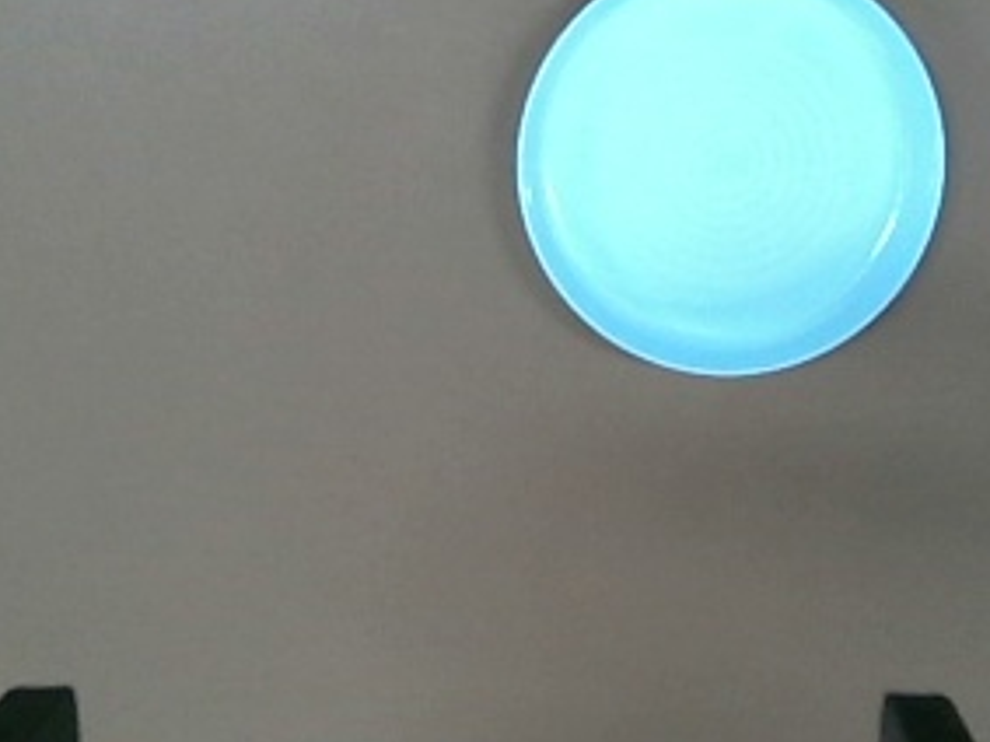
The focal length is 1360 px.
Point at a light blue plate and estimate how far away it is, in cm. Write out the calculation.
Position in the image: (736, 155)
Endpoints: (519, 161), (942, 161)
Apparent size = 942 - 519 = 423 px
Actual size ≈ 18.4 cm
Depth = focal length · actual size / apparent size = 1360 · 18.4 / 423 = 59.2 cm
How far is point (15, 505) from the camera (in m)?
0.62
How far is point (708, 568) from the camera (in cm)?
63.0
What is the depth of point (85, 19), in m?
0.59
